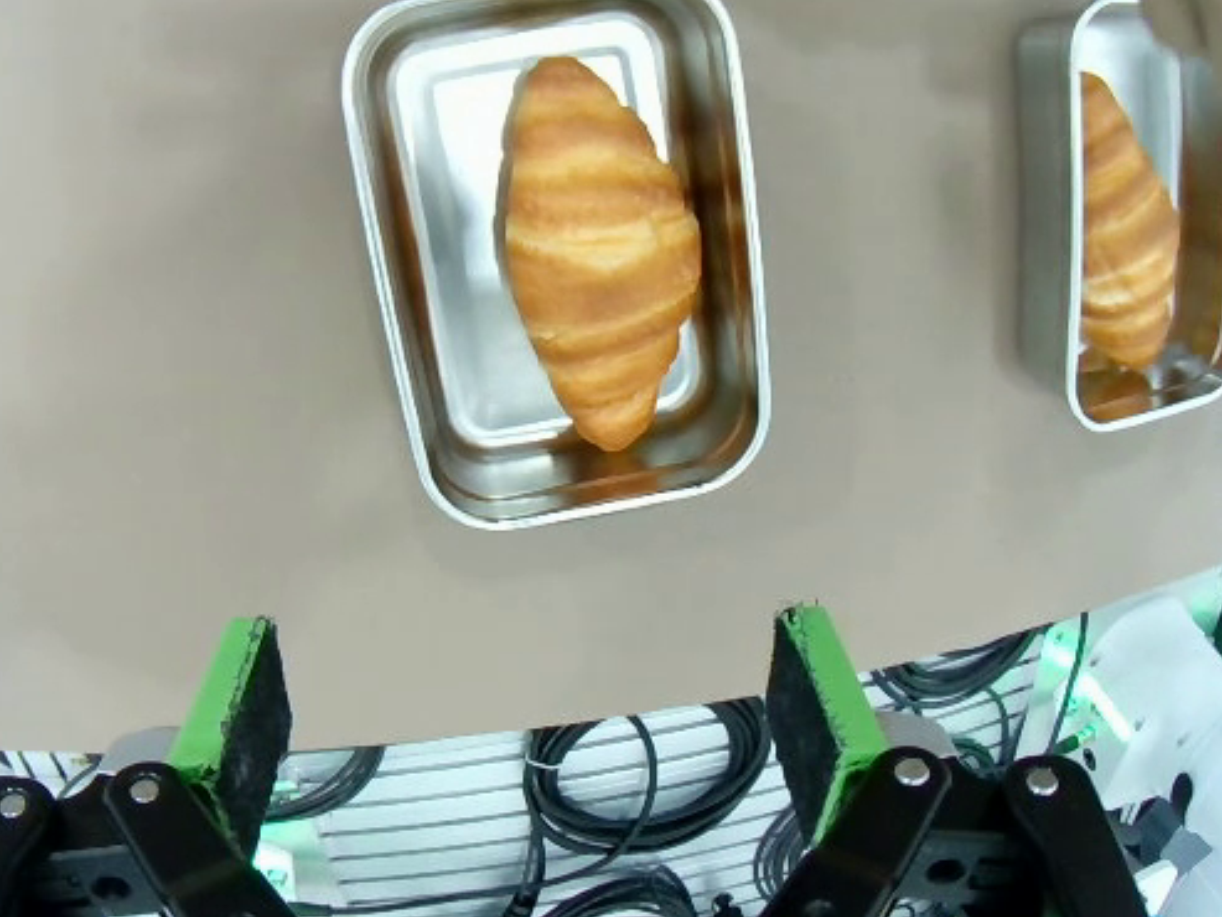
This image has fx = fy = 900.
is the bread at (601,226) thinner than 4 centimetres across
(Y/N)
N
